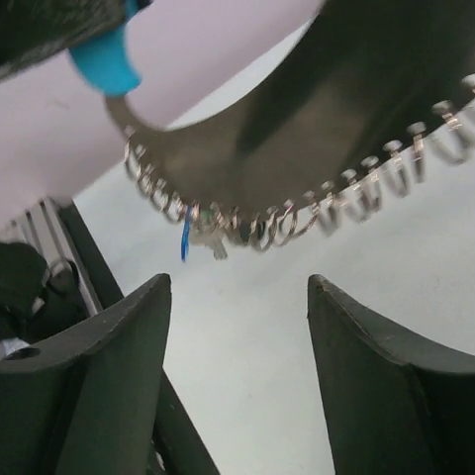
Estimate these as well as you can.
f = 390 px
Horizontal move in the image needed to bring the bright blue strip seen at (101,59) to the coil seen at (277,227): right.
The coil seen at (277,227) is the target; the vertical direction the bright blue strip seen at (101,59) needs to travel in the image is down.
